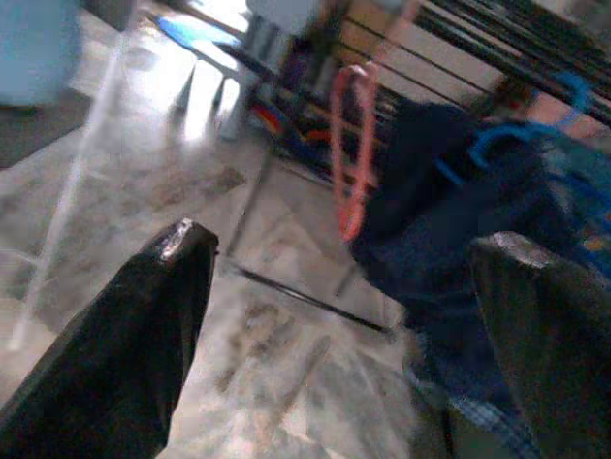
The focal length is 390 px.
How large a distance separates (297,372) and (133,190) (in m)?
0.716

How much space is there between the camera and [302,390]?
94.3cm

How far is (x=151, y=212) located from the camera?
1154mm

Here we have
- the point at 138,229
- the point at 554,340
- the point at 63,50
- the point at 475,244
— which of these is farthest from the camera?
the point at 138,229

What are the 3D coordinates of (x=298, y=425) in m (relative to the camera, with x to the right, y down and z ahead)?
(-0.015, 0.440, 0.882)

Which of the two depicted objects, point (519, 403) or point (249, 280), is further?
point (249, 280)

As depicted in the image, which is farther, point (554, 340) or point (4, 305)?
point (4, 305)

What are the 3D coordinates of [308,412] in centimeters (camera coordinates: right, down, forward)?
(0.9, 42.5, 91.1)

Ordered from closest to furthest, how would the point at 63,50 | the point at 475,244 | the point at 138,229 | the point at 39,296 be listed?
the point at 475,244 → the point at 63,50 → the point at 39,296 → the point at 138,229

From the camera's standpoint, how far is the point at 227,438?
80.9 centimetres

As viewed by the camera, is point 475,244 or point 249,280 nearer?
point 475,244

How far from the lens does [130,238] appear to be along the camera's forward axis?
1.055 metres

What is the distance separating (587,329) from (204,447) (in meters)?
0.866

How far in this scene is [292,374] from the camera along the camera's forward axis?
0.964 metres

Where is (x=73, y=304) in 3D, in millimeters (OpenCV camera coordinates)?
(-514, 166, 872)

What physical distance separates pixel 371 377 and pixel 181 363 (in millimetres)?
1060

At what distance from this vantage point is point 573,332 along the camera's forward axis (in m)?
0.064

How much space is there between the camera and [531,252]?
0.263 feet

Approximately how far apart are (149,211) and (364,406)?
799 mm

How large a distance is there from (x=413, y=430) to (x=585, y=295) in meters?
1.067

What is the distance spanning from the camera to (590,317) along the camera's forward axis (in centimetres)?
6.3

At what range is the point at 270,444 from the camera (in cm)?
83.1
